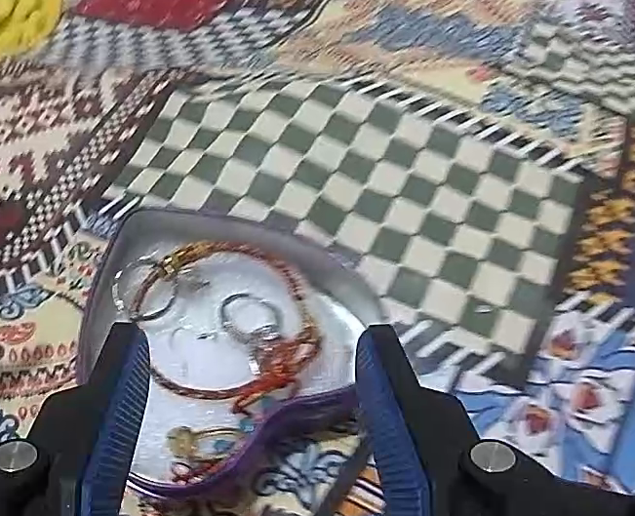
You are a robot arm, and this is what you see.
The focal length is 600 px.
The range from the camera to the spot at pixel (28, 208) is 11.0 inches.
The range from the camera to the spot at pixel (40, 186) is 11.2 inches.
The range from the camera to the spot at pixel (587, 291) is 8.9 inches.
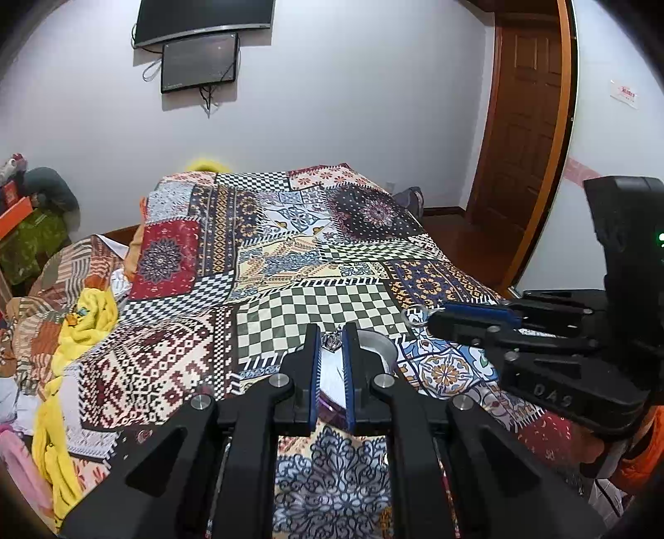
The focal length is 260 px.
The range from the camera to the spot at pixel (404, 176) is 69.2 inches.
The range from the camera to the spot at pixel (282, 264) is 18.0 inches.
The range from the camera to the spot at pixel (267, 141) is 50.5 inches.
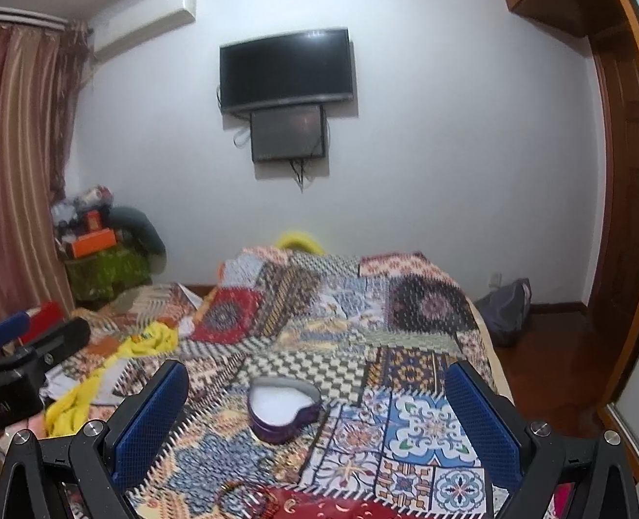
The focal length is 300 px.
The range from the camera to the spot at pixel (394, 173) is 61.2 inches.
The range from the camera to the spot at pixel (120, 302) is 46.3 inches.
The range from the camera to the spot at pixel (316, 39) is 51.6 inches.
